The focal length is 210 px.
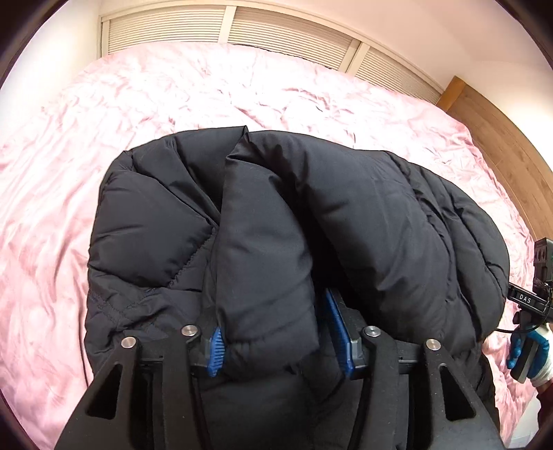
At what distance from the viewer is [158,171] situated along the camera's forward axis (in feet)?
0.450

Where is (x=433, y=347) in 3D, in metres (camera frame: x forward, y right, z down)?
(0.055, 0.060, 0.044)

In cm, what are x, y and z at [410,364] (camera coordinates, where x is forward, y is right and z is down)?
(5.5, 5.0, 4.9)

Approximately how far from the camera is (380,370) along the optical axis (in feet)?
0.164

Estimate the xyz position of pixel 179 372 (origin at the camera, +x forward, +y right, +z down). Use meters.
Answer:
(0.051, -0.030, 0.044)

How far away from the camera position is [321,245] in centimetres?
10.7

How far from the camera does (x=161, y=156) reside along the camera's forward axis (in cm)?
13.9

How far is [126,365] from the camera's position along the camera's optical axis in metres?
0.047

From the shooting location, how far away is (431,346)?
0.056 m

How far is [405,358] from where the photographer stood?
5.7 cm

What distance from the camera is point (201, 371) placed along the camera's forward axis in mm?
60

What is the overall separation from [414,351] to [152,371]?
0.100m

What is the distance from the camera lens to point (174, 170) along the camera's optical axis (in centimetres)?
13.9
